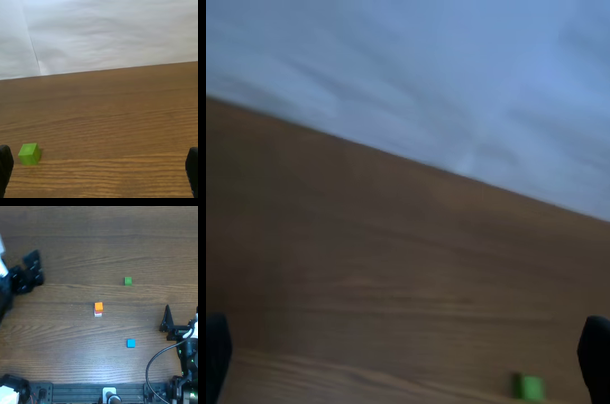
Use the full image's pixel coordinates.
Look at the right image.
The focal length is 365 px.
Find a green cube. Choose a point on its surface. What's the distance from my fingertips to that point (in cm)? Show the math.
Where the fingertips would meet: at (400, 337), depth ≈ 9.6 cm
Green cube: at (529, 386), depth ≈ 47.5 cm
Forward = object depth - fingertip depth = 47.5 - 9.6 = 37.9 cm
Right of the fingertips ≈ 17.0 cm
Down from the fingertips ≈ 20.5 cm
Straight-line distance = sqrt(forward^2 + right^2 + down^2) = sqrt(37.9^2 + 17.0^2 + 20.5^2) = 46.3 cm
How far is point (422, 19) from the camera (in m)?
0.504
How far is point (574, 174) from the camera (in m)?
0.704
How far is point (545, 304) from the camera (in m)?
0.597
